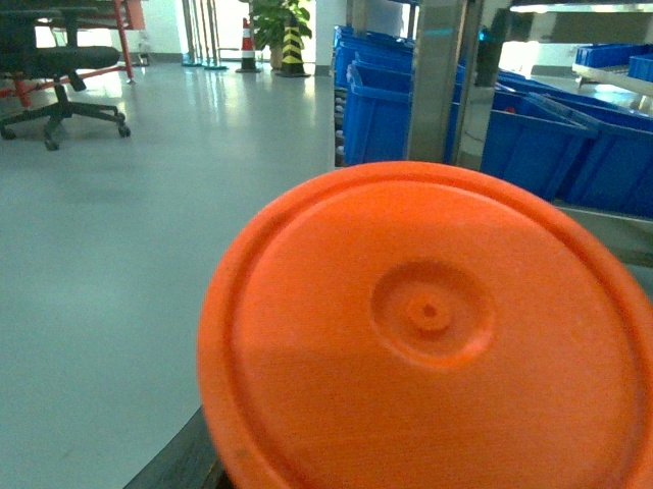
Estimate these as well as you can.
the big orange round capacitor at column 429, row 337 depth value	72mm
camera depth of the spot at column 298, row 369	71mm
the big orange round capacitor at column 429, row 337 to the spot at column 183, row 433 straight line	51mm
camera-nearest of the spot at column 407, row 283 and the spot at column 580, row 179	The spot at column 407, row 283
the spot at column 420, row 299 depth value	75mm
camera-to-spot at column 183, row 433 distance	80mm
